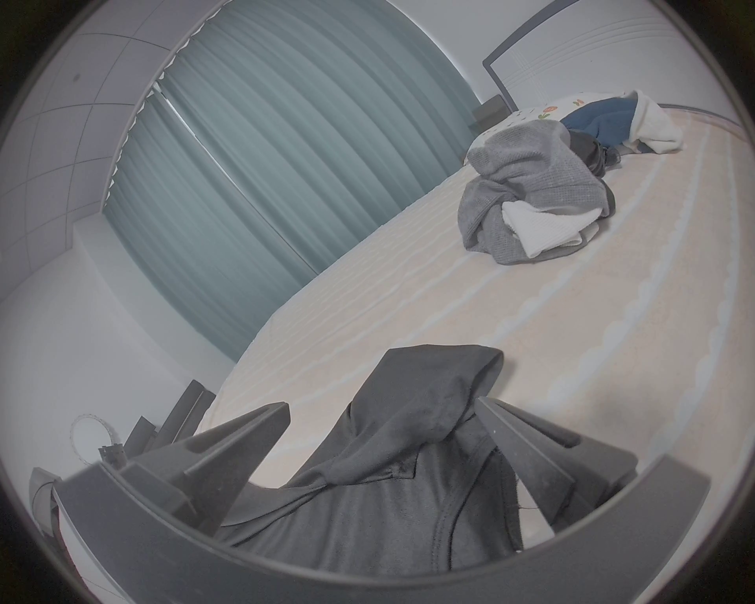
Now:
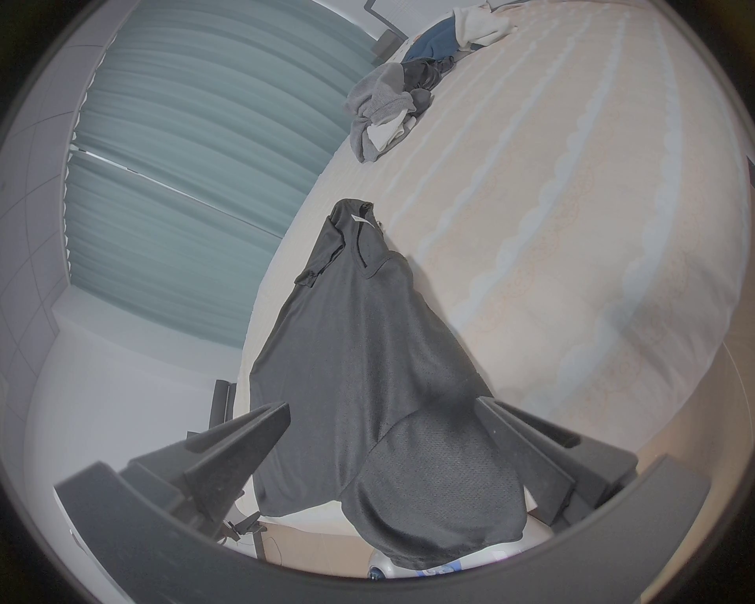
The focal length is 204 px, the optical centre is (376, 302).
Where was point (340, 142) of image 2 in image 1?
[413, 199]
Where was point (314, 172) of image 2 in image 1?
[375, 220]
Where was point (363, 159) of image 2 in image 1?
[474, 247]
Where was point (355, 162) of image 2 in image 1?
[448, 239]
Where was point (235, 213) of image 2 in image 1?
[279, 229]
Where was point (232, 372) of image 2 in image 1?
[216, 380]
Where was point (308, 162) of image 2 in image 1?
[373, 208]
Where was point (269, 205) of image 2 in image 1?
[317, 236]
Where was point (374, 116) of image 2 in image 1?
[546, 193]
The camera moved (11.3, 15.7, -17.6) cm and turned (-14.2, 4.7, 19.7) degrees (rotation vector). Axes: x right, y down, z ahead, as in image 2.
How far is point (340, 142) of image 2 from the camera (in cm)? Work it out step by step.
Same point in image 1: (413, 199)
Lens distortion: too large to triangulate
Depth by eye ≈ 127.4 cm
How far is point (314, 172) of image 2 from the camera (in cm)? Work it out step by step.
Same point in image 1: (375, 220)
Lens distortion: too large to triangulate
Depth by eye ≈ 136.8 cm
